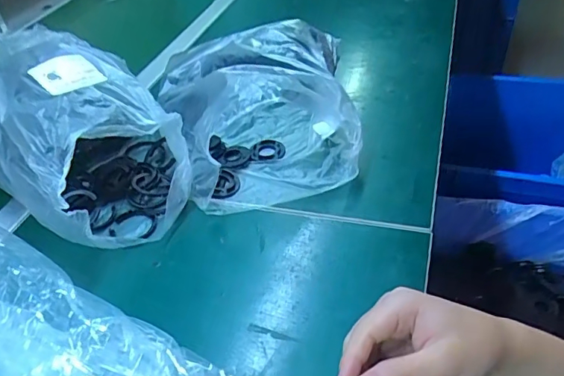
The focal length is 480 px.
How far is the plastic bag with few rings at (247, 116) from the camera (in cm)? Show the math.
Edge pixels: (156, 99), (338, 48)
Real size ≈ 23.9 cm
Size in pixels = √((338 − 156)² + (99 − 48)²) = 189 px
Depth = focal length × real size / size in pixels = 480 × 23.9 / 189 = 60.7 cm
